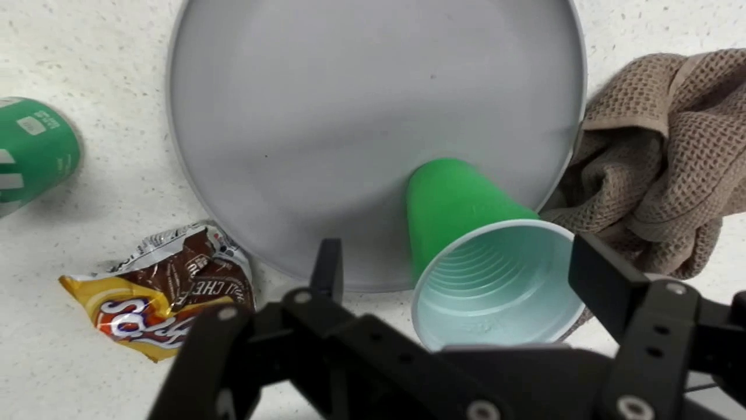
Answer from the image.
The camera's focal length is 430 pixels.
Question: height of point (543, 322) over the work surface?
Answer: It's 11.3 cm up.

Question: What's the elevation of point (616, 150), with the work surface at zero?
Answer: It's 2.1 cm up.

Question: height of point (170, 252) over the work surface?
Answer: It's 2.1 cm up.

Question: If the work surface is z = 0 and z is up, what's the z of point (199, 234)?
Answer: It's 3.8 cm up.

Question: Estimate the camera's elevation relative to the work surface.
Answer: It's 28.2 cm up.

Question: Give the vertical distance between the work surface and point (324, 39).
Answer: Its height is 0.0 cm.

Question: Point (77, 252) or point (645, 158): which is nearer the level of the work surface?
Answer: It's point (77, 252).

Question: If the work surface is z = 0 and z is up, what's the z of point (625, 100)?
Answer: It's 2.7 cm up.

